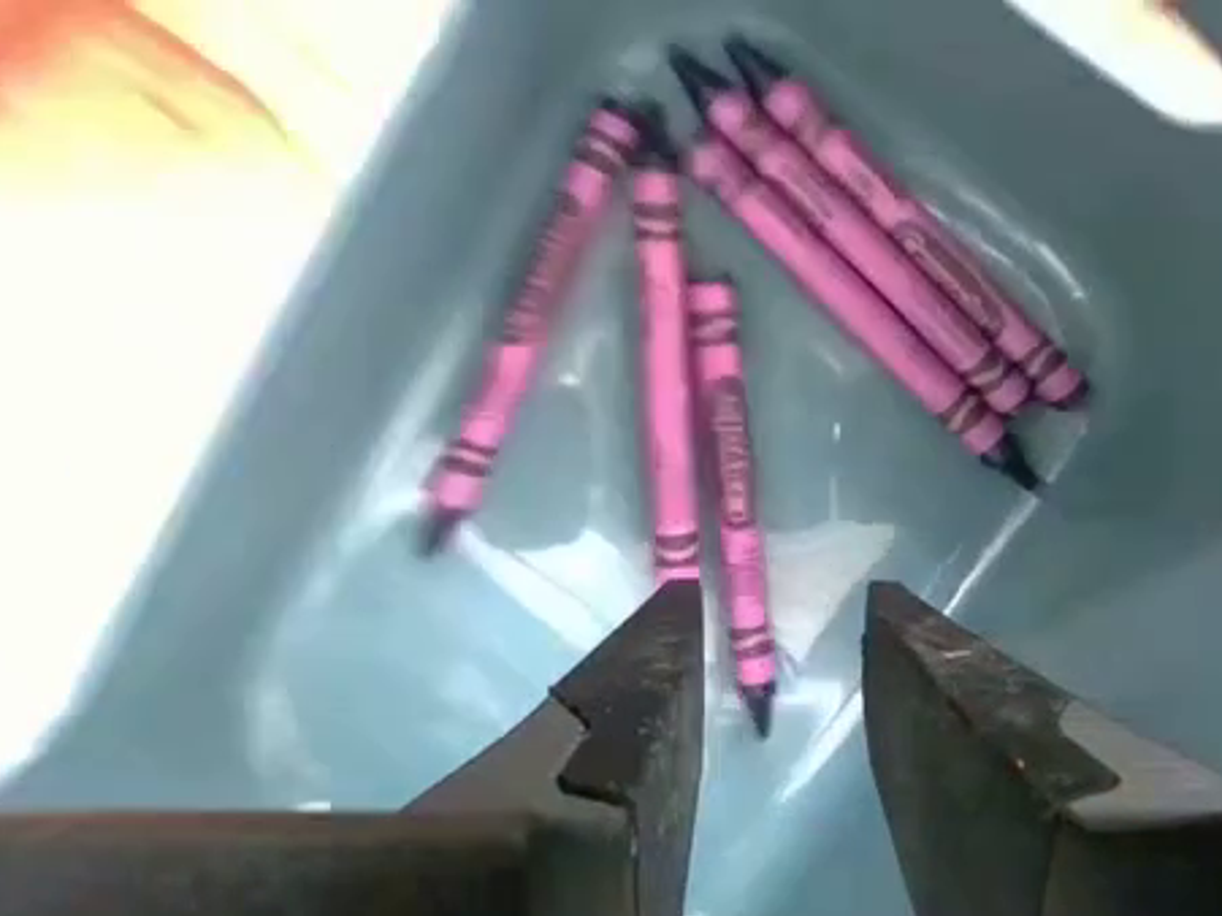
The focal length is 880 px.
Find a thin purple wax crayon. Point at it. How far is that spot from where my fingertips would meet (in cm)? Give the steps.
Where the fingertips would meet: pixel (800, 633), depth ≈ 10.9 cm
Thin purple wax crayon: pixel (760, 139), depth ≈ 15.6 cm
Ahead = object depth - fingertip depth = 15.6 - 10.9 = 4.7 cm
Right of the fingertips ≈ -0.3 cm
Down from the fingertips ≈ -7.9 cm
Total distance = √(ahead² + right² + down²) = √(4.7² + (-0.3)² + (-7.9)²) = 9.2 cm
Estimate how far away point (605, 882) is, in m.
0.047
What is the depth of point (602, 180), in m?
0.157
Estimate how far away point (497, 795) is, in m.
0.059
